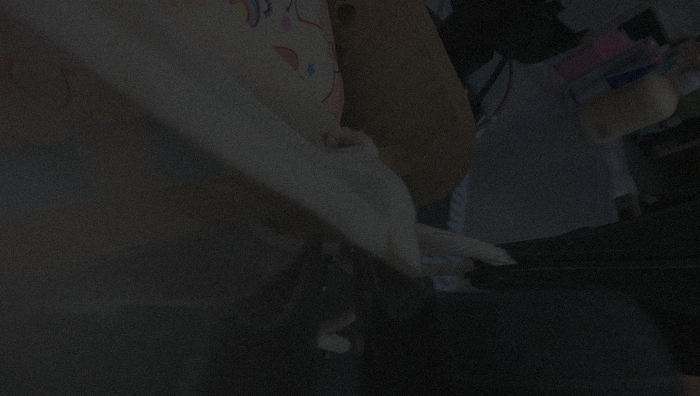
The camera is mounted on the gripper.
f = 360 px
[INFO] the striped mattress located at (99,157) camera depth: 111 mm
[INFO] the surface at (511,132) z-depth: 483 mm
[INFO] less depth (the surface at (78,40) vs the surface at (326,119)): The surface at (78,40)
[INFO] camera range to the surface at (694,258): 112 mm
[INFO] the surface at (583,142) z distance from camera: 632 mm
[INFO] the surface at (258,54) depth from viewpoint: 91 mm
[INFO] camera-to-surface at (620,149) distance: 748 mm
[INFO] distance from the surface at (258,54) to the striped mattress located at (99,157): 64 mm
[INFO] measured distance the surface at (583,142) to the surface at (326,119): 675 mm
